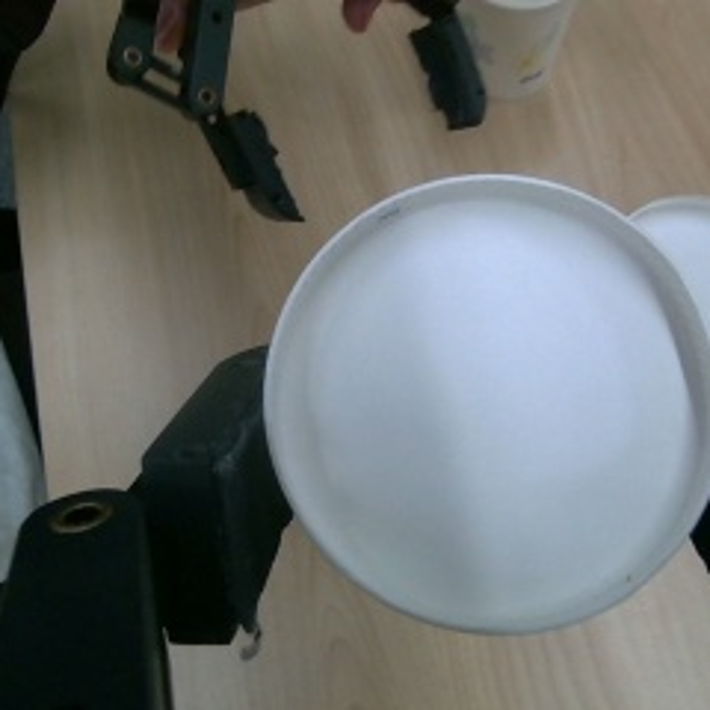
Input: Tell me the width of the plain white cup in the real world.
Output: 5.3 centimeters
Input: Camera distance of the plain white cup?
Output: 7.7 centimeters
